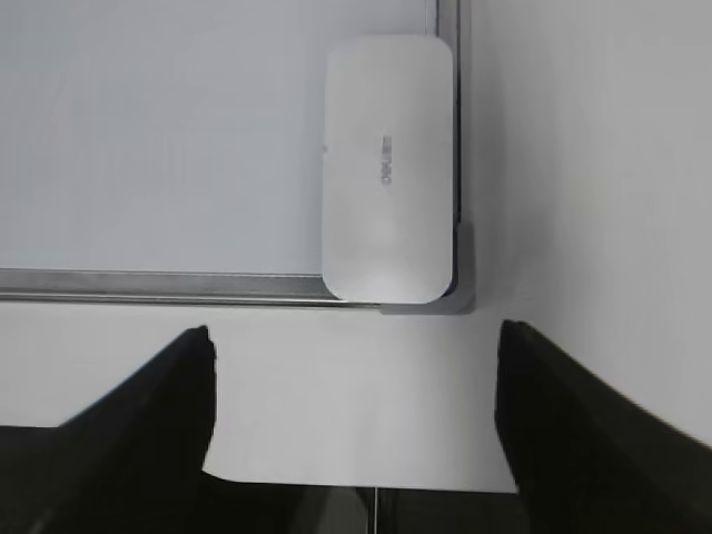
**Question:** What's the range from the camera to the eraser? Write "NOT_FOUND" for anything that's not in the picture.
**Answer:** About 286 mm.

